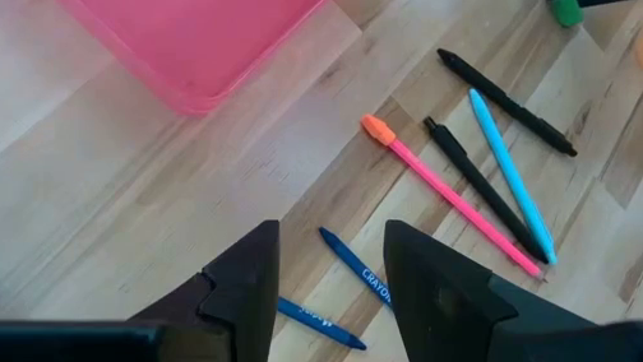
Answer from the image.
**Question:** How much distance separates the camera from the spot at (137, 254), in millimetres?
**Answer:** About 224 millimetres

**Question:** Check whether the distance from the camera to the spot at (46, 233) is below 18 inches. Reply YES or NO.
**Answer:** YES

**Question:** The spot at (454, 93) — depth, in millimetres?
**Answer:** About 311 millimetres

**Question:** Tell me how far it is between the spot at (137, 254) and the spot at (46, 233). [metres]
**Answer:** About 0.047 metres

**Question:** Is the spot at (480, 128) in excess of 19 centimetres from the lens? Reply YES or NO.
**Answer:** YES

